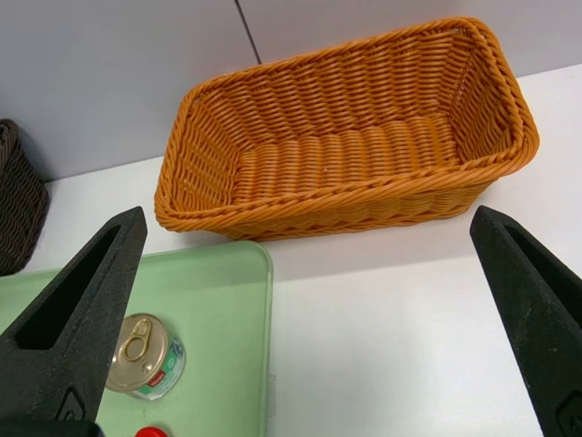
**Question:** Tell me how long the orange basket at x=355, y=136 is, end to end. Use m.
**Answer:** It measures roughly 0.299 m.

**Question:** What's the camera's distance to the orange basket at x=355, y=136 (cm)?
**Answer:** 45.1 cm, roughly.

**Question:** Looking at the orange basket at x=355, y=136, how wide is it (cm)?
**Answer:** Probably around 18.3 cm.

